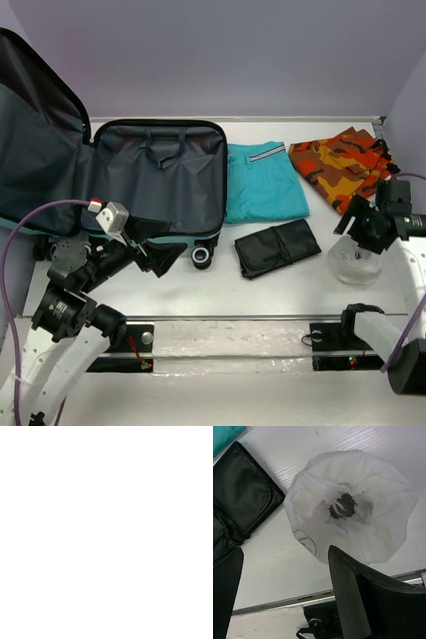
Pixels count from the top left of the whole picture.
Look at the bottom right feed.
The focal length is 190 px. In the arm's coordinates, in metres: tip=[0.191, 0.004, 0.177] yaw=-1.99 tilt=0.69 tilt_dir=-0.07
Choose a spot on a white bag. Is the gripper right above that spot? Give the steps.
White bag: at (353, 505)
Going straight down, the gripper lands at: (300, 533)
Offset right in the image ≈ 0.051 m
Offset up in the image ≈ 0.027 m
Image right, in the arm's axes = (cos(yaw), sin(yaw)) = (cos(-1.99), sin(-1.99)) = (-0.407, -0.913)
Image up, in the arm's axes = (-sin(yaw), cos(yaw)) = (0.913, -0.407)
Move = offset right × image right + offset up × image up = 0.051 × (-0.407, -0.913) + 0.027 × (0.913, -0.407) = (0.004, -0.058) m
Target = tip + move = (0.191, 0.004) + (0.004, -0.058) = (0.195, -0.054) m
Distance to move = √(0.004² + (-0.058)²) = 0.058 m
Lined up (within 0.02 m)? 0.058 ≥ 0.02, so no
